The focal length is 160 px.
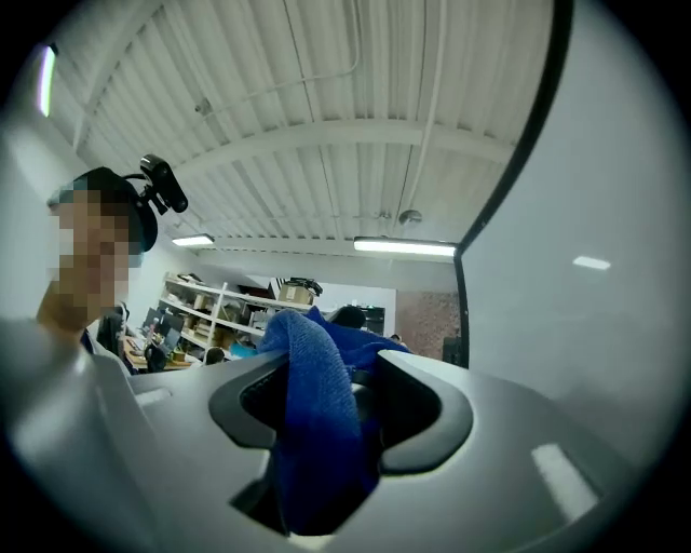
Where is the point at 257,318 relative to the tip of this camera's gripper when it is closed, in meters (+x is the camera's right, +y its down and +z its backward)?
(-1.128, 0.557, -1.942)

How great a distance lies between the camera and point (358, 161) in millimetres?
1288

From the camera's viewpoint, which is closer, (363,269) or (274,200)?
(274,200)

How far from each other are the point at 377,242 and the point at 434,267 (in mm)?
1726

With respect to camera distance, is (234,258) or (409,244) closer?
(409,244)

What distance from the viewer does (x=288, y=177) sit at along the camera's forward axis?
1500 mm

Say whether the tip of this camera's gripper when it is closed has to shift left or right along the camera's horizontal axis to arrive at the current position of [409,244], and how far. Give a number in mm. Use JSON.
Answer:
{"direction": "right", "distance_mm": 686}

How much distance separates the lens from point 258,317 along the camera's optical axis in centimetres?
205.3

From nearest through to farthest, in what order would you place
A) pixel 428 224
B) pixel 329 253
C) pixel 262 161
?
pixel 262 161
pixel 428 224
pixel 329 253

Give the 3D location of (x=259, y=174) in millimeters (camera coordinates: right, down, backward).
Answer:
(-850, -1023, -1463)

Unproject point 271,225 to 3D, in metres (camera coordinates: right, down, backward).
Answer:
(-1.051, -0.716, -2.316)

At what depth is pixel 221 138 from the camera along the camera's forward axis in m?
1.03

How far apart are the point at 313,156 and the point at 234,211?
1487 millimetres

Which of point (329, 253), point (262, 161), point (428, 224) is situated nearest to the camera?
point (262, 161)

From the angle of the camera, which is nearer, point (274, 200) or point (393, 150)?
point (393, 150)

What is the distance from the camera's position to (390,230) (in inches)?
82.51

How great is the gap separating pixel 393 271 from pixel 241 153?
2.69 meters

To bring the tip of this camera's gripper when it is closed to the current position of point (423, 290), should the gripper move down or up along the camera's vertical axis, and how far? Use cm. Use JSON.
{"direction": "down", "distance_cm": 25.5}

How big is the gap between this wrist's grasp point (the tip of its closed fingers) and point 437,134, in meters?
1.43

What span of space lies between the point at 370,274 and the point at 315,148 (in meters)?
2.15

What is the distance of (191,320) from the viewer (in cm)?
202.2

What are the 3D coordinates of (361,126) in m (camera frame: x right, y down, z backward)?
(0.136, -1.023, -0.930)

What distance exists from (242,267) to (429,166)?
10.918ft

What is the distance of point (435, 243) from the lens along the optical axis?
1.49 meters

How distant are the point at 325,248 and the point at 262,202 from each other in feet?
3.85

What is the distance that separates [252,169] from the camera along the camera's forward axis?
4.593 ft

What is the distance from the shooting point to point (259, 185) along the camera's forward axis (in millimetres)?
1607
